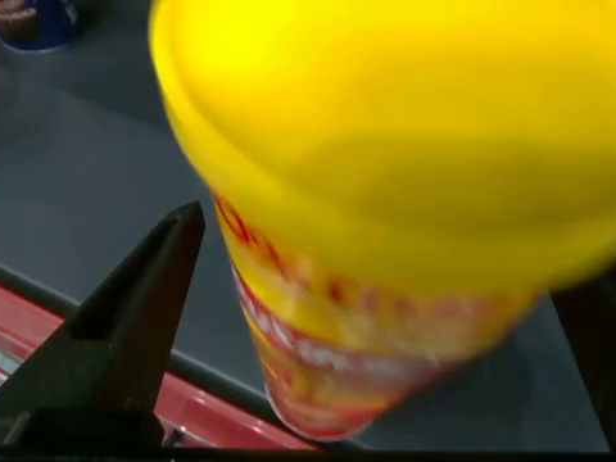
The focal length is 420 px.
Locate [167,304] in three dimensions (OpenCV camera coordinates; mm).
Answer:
(-32, 17, 100)

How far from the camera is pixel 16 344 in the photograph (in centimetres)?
26.1

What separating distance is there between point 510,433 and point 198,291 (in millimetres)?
187

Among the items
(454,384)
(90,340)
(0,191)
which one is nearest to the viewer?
(90,340)

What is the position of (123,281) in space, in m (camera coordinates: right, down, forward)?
(-0.039, 0.011, 0.092)

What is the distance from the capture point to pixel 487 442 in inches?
8.37

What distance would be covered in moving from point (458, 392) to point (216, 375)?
13.1 centimetres

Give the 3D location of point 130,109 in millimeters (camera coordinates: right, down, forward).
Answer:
(-133, -91, 325)

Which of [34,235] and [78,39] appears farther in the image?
[78,39]

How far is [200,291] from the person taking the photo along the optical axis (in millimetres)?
250

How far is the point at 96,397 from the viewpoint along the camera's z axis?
69 mm

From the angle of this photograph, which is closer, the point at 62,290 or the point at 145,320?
the point at 145,320

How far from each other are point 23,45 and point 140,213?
0.20m

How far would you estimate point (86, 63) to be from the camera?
0.35 meters

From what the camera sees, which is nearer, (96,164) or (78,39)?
(96,164)

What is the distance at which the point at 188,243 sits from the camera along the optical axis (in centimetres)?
11.3

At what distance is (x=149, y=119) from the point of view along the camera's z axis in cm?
32.1

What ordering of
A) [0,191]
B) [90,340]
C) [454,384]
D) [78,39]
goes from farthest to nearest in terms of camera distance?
[78,39] > [0,191] > [454,384] > [90,340]

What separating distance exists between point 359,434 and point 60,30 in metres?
0.37

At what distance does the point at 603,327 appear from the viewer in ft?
0.28

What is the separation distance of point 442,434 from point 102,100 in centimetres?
32.4

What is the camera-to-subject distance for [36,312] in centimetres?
25.1

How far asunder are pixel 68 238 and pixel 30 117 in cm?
11.5
